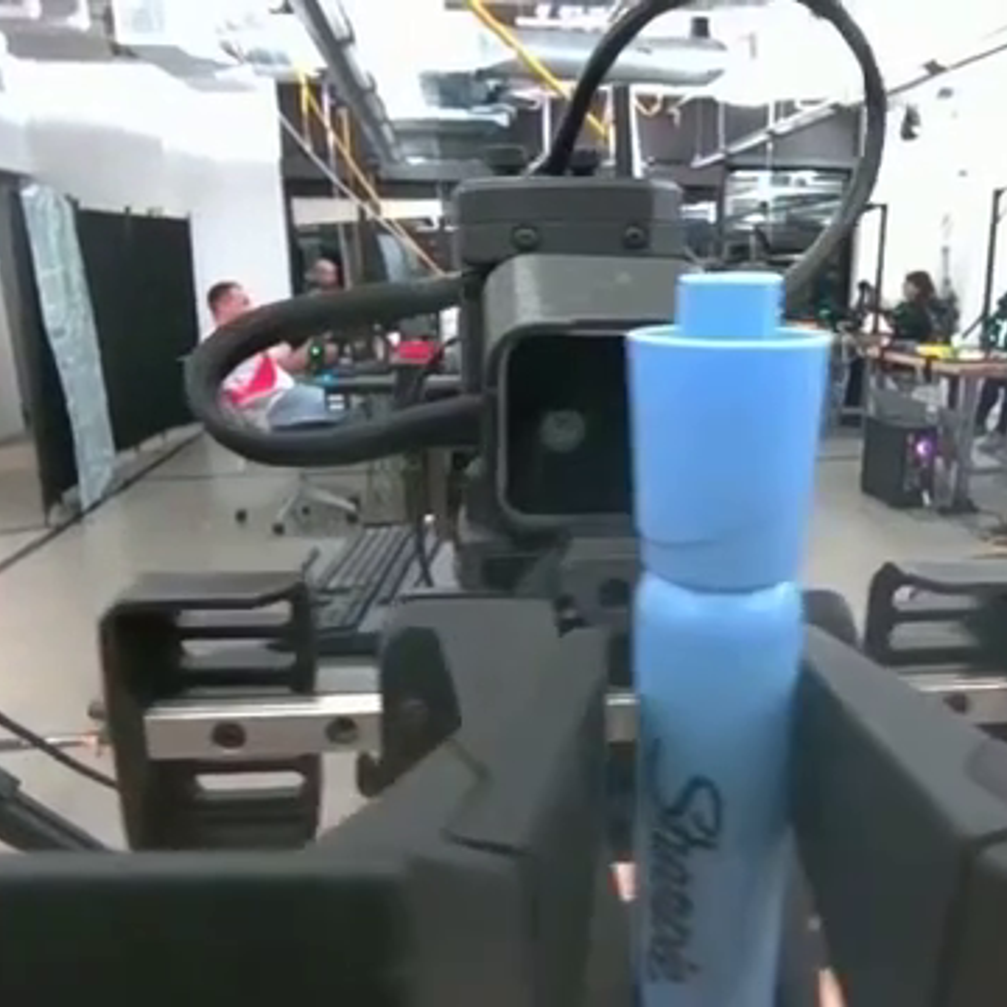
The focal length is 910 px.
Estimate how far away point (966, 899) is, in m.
0.063
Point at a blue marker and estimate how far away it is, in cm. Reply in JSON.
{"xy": [725, 373], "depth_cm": 7.8}
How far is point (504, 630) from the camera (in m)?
0.153
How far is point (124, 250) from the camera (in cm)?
530.7
